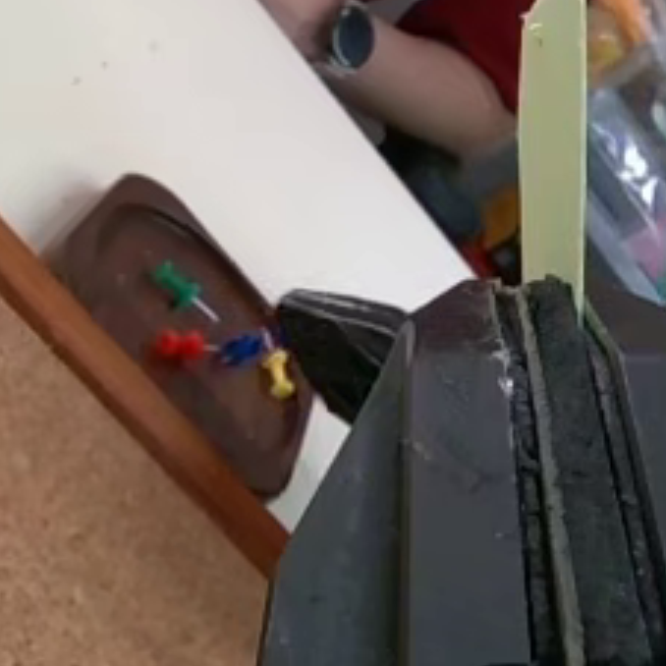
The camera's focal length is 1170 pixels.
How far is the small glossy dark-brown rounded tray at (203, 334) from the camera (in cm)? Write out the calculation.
Physical size: about 9.1 cm
Edge pixels: (91, 210), (298, 440)
Size in pixels = sqrt((298 - 91)^2 + (440 - 210)^2) = 309 px
Depth = focal length * physical size / size in pixels = 1170 * 9.1 / 309 = 34.5 cm
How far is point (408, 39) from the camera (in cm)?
86.2
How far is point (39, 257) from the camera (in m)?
0.300
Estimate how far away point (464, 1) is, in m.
0.875
